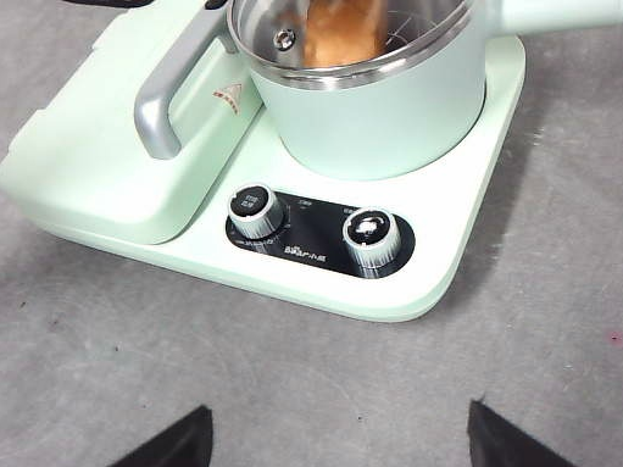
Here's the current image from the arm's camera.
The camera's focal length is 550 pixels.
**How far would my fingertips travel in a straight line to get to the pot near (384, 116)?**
24.5 cm

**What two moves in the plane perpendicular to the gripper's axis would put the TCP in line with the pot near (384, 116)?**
2.7 cm to the right and 5.0 cm up

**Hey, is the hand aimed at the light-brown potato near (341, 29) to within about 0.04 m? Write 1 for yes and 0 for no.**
0

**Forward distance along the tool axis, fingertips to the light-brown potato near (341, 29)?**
26.5 cm

